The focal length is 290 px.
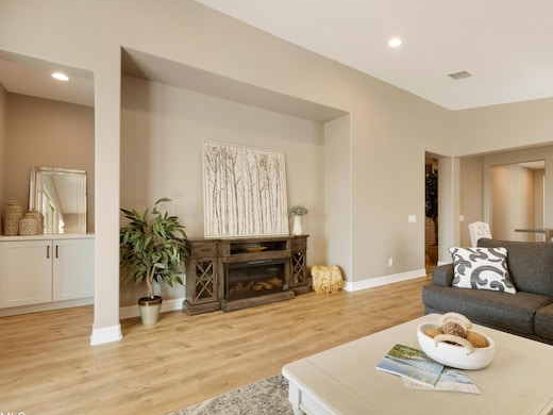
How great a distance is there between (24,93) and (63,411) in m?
4.07

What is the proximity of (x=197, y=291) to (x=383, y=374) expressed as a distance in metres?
2.61

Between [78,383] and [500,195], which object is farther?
[500,195]

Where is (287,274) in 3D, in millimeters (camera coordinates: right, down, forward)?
(164, 925, 4040)

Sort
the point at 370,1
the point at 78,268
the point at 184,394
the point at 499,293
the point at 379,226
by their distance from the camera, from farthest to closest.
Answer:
1. the point at 379,226
2. the point at 78,268
3. the point at 370,1
4. the point at 499,293
5. the point at 184,394

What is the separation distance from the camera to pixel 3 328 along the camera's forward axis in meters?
3.03

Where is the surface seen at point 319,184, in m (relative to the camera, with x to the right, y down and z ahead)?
(0.73, -0.38, 4.83)

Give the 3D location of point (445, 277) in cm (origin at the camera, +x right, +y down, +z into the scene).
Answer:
(161, 66, 270)

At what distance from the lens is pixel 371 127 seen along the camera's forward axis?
15.3 ft

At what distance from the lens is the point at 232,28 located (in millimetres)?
3383

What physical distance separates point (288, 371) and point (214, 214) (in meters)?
2.74

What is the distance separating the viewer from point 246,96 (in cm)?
385

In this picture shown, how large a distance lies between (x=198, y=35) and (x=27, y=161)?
2.89 metres

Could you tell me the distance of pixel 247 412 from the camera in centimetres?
166

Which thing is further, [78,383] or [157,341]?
[157,341]

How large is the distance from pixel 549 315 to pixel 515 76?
3.93m

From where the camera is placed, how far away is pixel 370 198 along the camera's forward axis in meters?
4.64

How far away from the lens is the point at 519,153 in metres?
6.07

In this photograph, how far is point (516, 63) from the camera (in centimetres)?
391

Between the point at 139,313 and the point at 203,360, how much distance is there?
1423mm

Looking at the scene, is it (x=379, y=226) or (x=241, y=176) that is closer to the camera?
(x=241, y=176)

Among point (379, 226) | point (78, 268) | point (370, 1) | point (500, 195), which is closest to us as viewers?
point (370, 1)

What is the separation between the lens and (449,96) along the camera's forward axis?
5.18 metres
